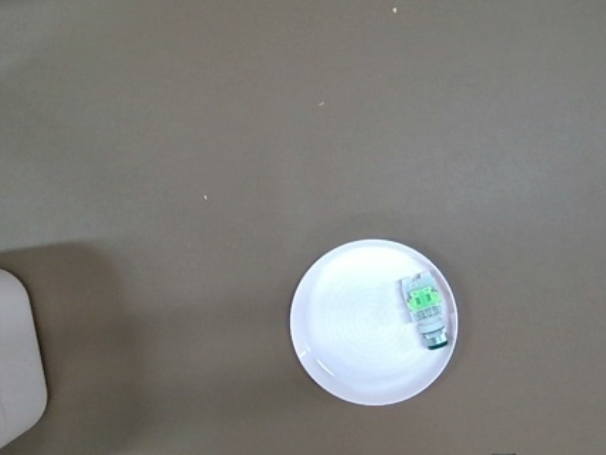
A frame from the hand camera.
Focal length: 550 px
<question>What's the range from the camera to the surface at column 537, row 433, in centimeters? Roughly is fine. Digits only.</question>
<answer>58</answer>
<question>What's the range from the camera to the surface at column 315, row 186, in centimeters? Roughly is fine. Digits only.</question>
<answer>62</answer>
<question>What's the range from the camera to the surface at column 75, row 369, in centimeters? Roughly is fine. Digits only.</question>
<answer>67</answer>
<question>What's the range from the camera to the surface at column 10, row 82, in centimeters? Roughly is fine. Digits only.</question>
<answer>68</answer>
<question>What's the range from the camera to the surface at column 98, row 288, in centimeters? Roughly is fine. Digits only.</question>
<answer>66</answer>
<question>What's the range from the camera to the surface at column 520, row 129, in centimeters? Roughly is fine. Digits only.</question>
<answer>58</answer>
